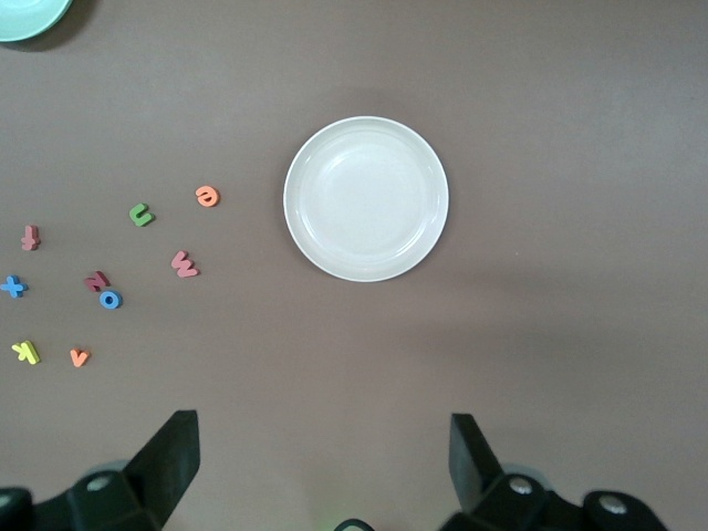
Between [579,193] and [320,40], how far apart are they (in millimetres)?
367

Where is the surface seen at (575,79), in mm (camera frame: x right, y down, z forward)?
(260, -224, 504)

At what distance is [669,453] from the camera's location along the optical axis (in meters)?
0.604

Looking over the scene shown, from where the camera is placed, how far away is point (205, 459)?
63.1 cm

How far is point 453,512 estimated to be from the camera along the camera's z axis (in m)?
0.633

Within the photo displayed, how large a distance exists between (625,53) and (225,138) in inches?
19.19

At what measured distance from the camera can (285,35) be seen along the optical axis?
500 millimetres

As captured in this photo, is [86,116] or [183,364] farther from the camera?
[183,364]

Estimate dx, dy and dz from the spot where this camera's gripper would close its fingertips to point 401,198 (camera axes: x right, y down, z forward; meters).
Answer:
(0.066, -0.145, 0.369)

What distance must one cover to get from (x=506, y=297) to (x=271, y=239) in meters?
0.317

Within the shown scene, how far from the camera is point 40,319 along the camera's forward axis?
0.587 m

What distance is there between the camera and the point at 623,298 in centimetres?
56.1

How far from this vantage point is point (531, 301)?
1.852 feet

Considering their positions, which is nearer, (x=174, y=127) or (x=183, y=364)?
(x=174, y=127)

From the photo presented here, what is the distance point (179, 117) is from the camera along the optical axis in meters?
0.523

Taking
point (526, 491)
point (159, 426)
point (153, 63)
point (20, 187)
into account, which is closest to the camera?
point (526, 491)

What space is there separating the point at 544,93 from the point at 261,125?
344 millimetres

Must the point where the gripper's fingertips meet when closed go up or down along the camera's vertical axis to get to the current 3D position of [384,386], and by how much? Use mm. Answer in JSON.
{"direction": "down", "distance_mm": 107}

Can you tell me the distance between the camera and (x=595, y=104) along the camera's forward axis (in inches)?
20.08

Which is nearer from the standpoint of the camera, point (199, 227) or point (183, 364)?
point (199, 227)

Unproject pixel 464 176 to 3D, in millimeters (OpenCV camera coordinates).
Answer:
(133, -113, 532)

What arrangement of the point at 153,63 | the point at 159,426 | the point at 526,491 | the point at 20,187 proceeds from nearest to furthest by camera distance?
the point at 526,491 → the point at 153,63 → the point at 20,187 → the point at 159,426

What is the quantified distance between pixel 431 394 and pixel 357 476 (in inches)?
6.68

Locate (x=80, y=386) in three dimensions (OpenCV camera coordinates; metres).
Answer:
(-0.397, 0.172, 0.609)

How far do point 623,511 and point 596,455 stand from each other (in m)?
0.629

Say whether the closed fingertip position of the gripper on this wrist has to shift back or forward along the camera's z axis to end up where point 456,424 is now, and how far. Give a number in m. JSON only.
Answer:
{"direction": "back", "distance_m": 0.024}

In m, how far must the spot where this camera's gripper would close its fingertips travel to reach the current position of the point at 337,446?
0.497
